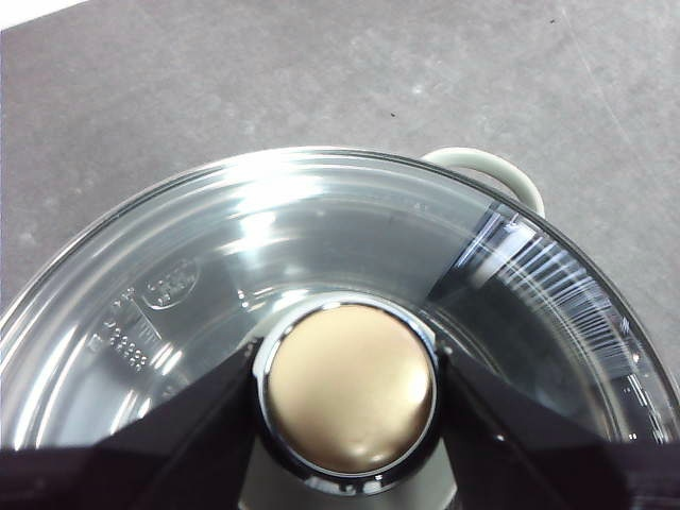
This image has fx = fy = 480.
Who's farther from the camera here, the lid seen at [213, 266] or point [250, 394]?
the lid seen at [213, 266]
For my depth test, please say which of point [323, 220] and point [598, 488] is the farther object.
point [323, 220]
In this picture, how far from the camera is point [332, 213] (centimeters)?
20.8 centimeters
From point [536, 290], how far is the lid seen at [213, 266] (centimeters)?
13.5 centimeters
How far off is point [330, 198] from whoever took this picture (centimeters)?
20.7 centimeters
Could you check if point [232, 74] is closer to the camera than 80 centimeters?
yes
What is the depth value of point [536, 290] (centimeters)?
20.1 centimeters
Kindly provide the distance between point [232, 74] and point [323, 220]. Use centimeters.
28.4 centimeters
